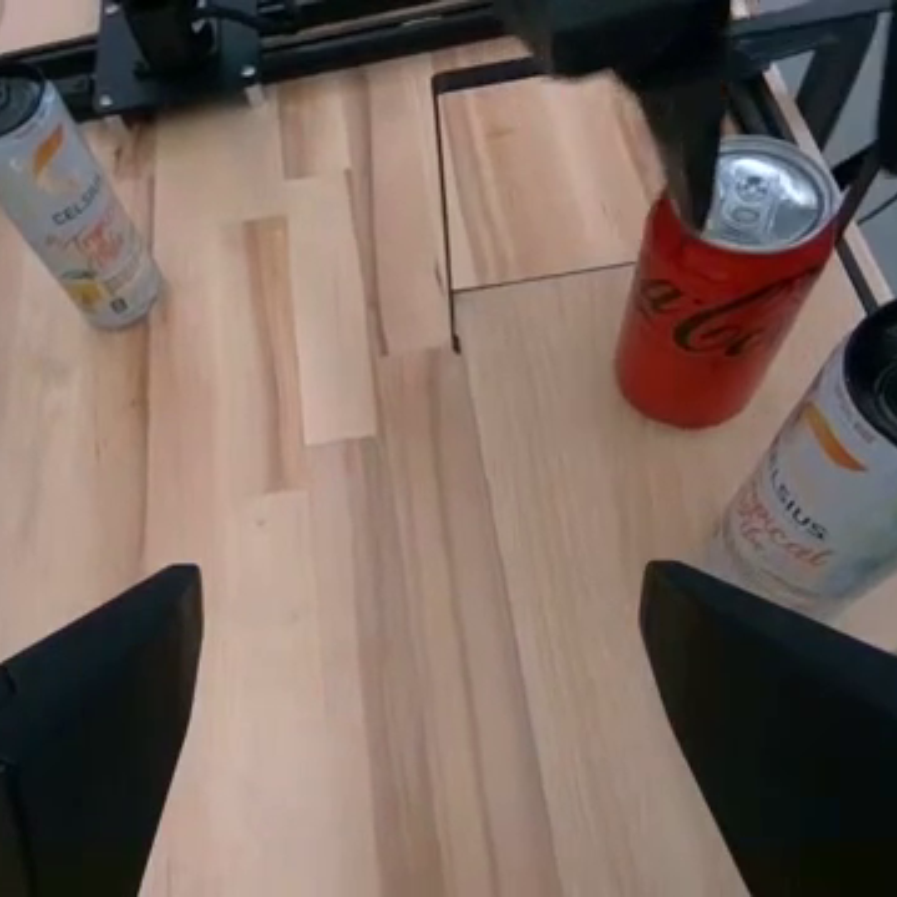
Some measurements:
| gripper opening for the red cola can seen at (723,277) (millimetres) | 67 |
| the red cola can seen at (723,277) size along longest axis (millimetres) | 123 |
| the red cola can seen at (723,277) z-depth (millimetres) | 287 |
